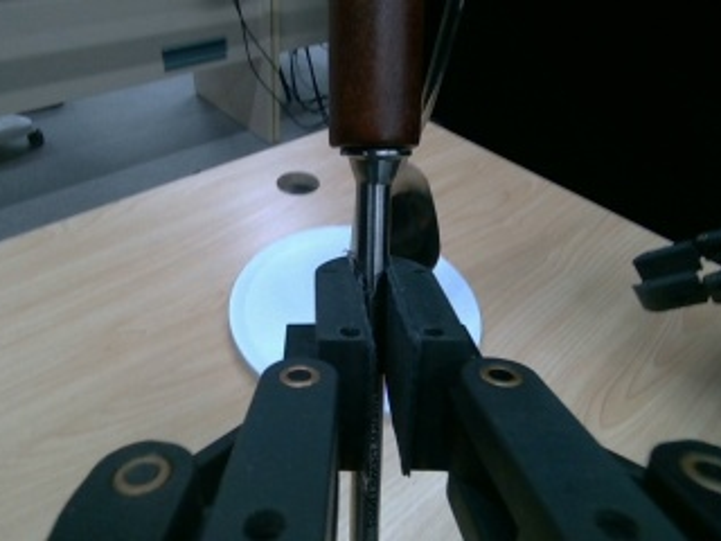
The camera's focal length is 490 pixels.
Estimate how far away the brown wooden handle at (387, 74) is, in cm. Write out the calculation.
Actual span ≈ 1.8 cm
Opposite edges: (330, 74), (422, 74)
Span in pixels = 422 − 330 = 92 px
Distance = focal length × actual span / span in pixels = 490 × 1.8 / 92 = 9.6 cm
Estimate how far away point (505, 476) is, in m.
0.058
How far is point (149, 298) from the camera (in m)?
0.420
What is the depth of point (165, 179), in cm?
160.8
